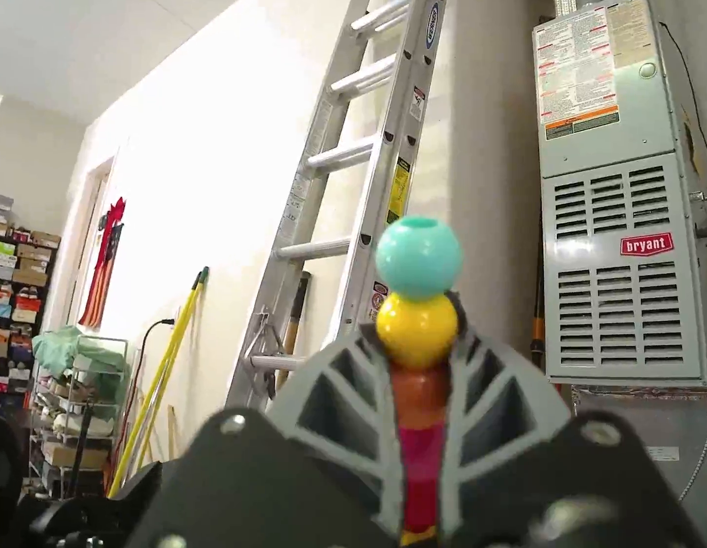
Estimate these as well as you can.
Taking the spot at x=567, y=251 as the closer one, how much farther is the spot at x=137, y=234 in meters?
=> Roughly 1.95 m.
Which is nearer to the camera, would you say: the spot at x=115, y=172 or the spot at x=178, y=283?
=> The spot at x=178, y=283.
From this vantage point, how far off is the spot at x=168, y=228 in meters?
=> Roughly 2.74 m.
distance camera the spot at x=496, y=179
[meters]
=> Roughly 1.60 m.
